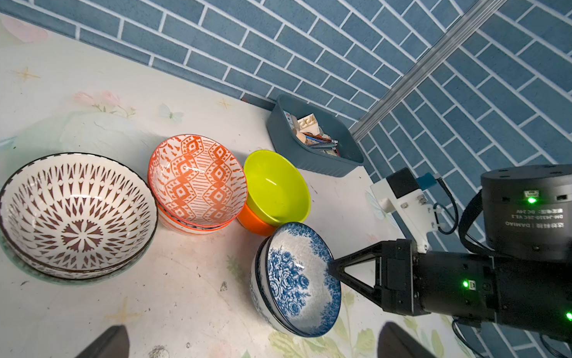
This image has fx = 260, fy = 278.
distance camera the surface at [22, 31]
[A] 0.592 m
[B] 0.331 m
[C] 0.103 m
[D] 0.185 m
[B]
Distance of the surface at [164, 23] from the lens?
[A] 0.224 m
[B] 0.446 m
[B]
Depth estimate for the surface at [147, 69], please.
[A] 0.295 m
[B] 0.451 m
[B]
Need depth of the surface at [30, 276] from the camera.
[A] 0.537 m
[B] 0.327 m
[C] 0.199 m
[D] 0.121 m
[C]
